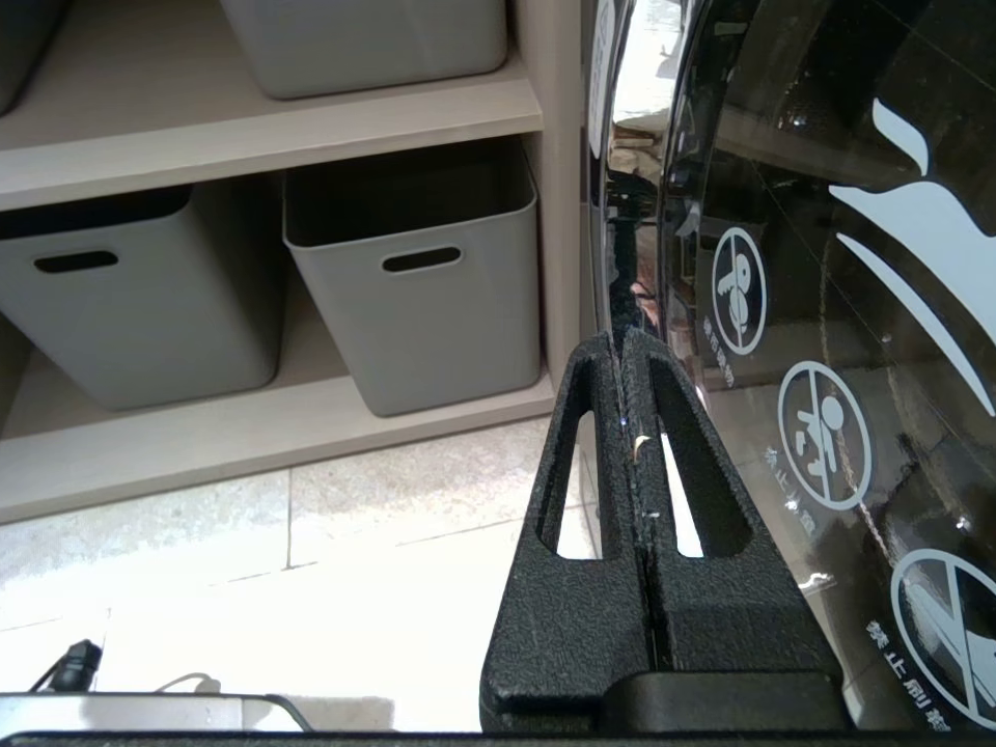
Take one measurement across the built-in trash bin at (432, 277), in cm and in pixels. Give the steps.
Actual size: about 23.6 cm
Edge pixels: (313, 296), (536, 261)
Size in the image = sqrt((536 - 313)^2 + (296 - 261)^2) = 226 px
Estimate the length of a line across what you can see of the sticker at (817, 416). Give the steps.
Actual size: about 5.2 cm
Edge pixels: (801, 362), (846, 507)
Size in the image = sqrt((846 - 801)^2 + (507 - 362)^2) = 152 px
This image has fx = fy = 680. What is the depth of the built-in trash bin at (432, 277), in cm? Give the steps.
Depth = focal length * actual size / size in the image = 680 * 23.6 / 226 = 71.0 cm
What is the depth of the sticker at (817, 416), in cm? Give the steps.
Depth = focal length * actual size / size in the image = 680 * 5.2 / 152 = 23.3 cm
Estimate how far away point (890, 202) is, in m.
0.182
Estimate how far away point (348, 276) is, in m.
0.683
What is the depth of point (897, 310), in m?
0.185
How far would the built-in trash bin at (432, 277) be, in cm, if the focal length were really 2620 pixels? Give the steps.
Depth = focal length * actual size / size in the image = 2620 * 23.6 / 226 = 273.6 cm
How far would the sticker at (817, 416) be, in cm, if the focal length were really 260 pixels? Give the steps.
Depth = focal length * actual size / size in the image = 260 * 5.2 / 152 = 8.9 cm
